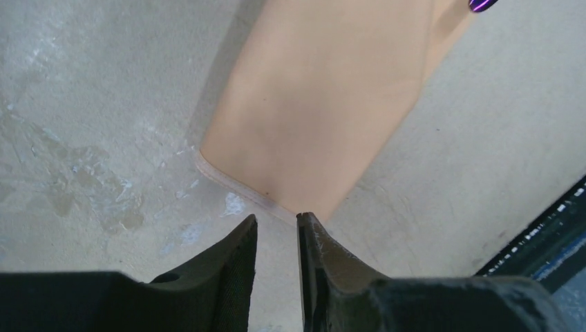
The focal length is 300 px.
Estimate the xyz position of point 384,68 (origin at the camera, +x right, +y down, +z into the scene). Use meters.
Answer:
(0.045, -0.052, 0.154)

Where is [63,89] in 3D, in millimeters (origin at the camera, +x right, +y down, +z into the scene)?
(-114, -39, 143)

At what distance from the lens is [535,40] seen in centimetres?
19.8

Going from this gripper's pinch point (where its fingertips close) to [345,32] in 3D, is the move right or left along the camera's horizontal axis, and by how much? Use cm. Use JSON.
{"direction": "right", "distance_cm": 3.1}

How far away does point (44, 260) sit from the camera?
178 mm

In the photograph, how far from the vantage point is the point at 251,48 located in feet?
0.46

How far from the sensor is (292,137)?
0.16 meters

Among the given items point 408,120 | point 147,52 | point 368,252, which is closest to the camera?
point 147,52

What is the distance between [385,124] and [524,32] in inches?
4.69

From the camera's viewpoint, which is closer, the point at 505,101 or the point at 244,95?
the point at 244,95

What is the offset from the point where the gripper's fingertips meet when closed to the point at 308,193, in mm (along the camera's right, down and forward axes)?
(14, -10, 28)

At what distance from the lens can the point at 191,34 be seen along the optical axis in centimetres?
14.7

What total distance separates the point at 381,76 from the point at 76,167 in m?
0.17

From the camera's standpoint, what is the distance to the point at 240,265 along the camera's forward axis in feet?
0.31

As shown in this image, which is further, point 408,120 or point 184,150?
point 408,120

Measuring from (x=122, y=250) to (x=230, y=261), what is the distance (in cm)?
13.8

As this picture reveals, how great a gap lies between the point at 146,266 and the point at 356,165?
0.503 ft

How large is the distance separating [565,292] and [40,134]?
1.657 feet

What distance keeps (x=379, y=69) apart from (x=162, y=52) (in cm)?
11.0

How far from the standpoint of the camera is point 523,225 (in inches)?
11.09

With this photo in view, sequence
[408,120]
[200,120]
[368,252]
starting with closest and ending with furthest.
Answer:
[200,120] < [408,120] < [368,252]

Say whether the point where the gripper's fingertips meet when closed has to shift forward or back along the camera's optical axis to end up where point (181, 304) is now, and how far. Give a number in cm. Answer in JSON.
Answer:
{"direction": "back", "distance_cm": 10.1}

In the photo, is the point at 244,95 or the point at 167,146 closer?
the point at 244,95

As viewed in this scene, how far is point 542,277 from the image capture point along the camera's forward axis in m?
0.31

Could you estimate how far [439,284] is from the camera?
0.111ft

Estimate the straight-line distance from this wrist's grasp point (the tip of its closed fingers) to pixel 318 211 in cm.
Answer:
4.2

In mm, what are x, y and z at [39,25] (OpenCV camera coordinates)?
(-115, -63, 131)
